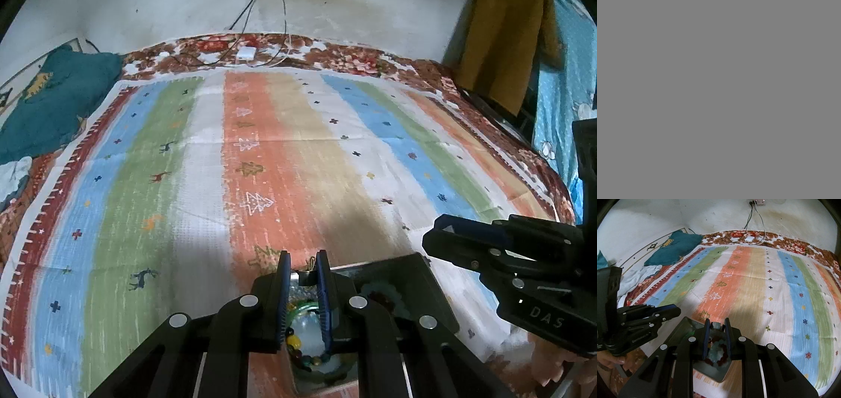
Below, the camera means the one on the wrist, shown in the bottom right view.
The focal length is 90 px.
The depth of the small grey block at pixel (716, 325) is 11 cm.
Measured from the camera, the point at (699, 370) is 17 cm away.
Between the small grey block at pixel (716, 325) and the point at (705, 305), the distance is 20 cm.
Between the point at (714, 289) and the point at (758, 267), the greater distance from the camera belongs to the point at (758, 267).
Of the point at (705, 305) and the point at (653, 278), the more remote from the camera is the point at (653, 278).
Along the camera's viewing axis, the point at (740, 255) is 54 cm out.
distance from the point at (758, 329) to the point at (699, 370) is roughly 18 cm
Looking through the camera, the point at (758, 329) is about 22 cm away.
